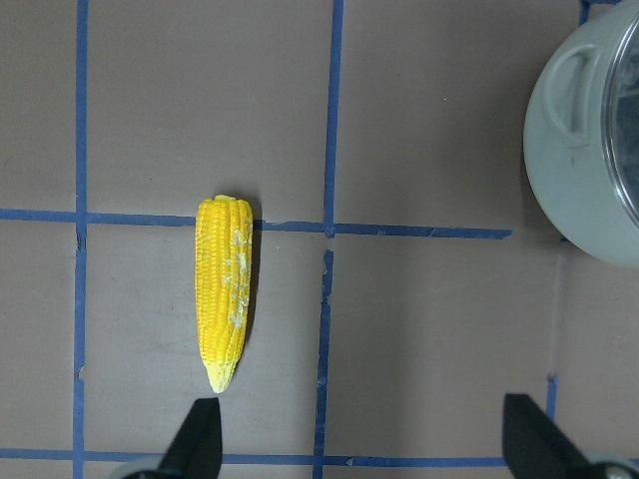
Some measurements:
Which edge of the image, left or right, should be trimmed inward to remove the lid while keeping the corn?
right
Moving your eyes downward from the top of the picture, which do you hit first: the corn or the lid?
the lid
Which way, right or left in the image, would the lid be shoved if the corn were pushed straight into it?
right
